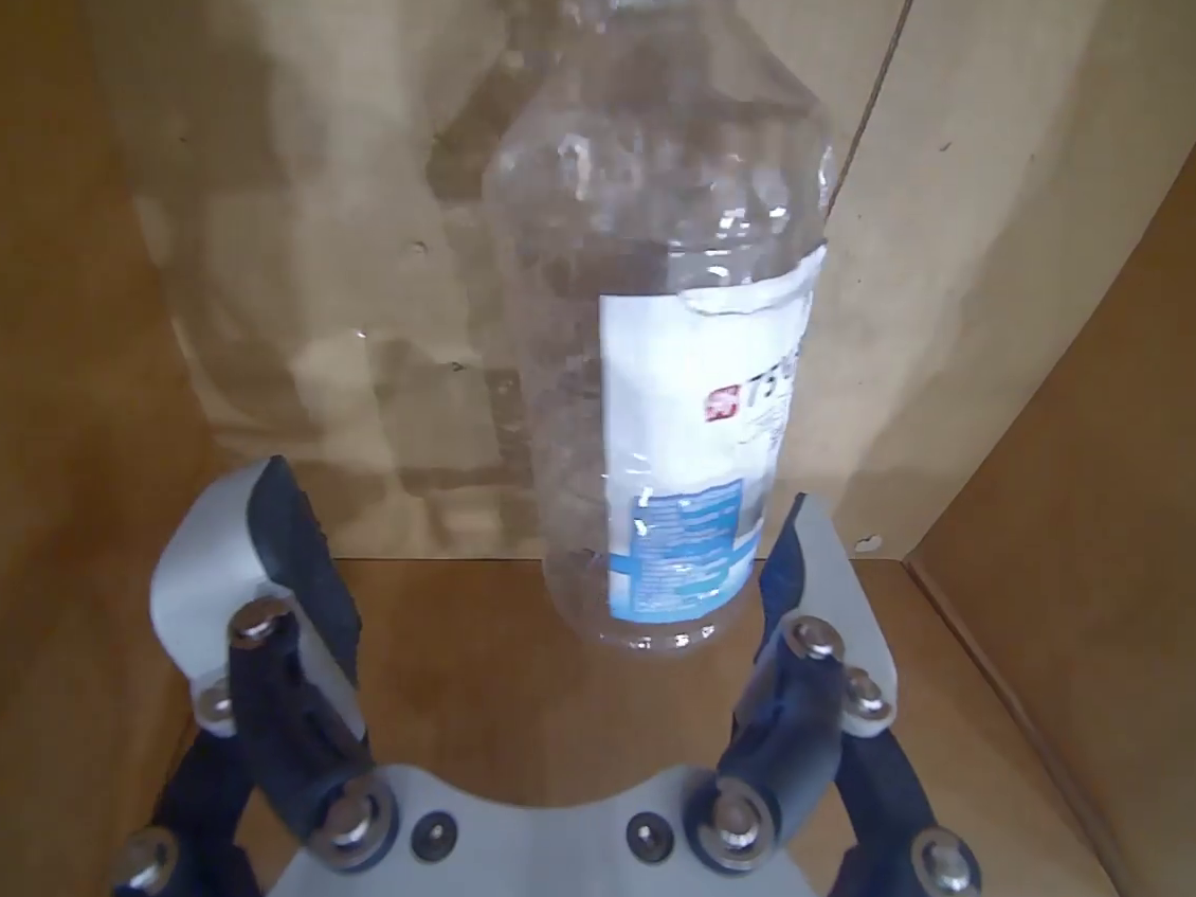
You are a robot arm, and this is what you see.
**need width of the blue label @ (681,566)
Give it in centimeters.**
Probably around 4 cm.

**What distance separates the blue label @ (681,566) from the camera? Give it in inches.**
It's about 5 in away.

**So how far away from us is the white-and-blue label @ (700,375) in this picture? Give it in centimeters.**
Looks like 9 cm.

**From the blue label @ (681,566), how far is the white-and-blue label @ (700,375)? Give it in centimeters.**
I get 5 cm.

